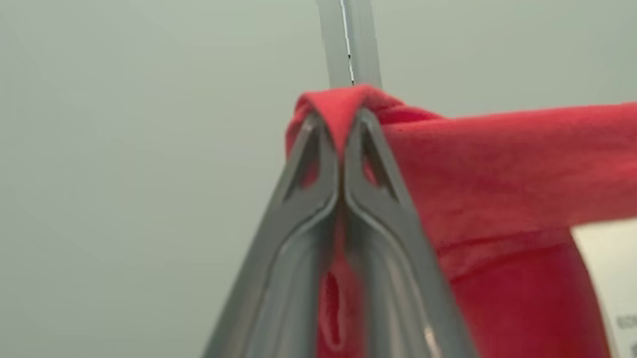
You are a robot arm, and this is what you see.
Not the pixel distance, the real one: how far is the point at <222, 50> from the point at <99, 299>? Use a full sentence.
The point at <222, 50> and the point at <99, 299> sit about 333 mm from each other.
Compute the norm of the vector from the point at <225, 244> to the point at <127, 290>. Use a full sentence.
The distance from the point at <225, 244> to the point at <127, 290> is 124 mm.
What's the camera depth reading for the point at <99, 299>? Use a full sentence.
The photo places the point at <99, 299> at a depth of 622 mm.
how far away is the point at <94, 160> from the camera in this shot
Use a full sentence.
The distance from the camera to the point at <94, 160> is 605 mm.
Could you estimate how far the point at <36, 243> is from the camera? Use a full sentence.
The point at <36, 243> lies at roughly 599 mm from the camera.
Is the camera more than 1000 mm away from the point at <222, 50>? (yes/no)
no
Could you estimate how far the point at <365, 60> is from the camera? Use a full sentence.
In camera coordinates, the point at <365, 60> has a depth of 665 mm.
